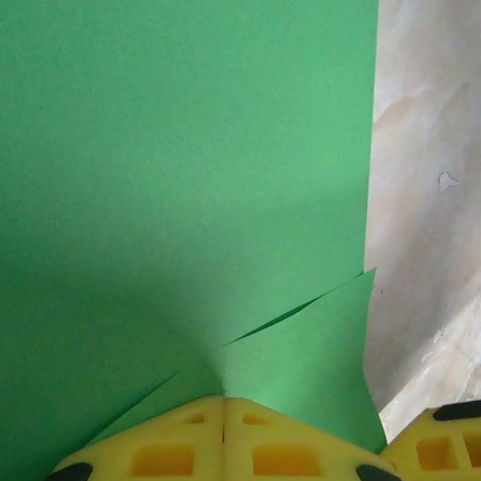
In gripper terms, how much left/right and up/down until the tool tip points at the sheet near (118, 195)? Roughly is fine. 0.02 m left, 0.05 m up
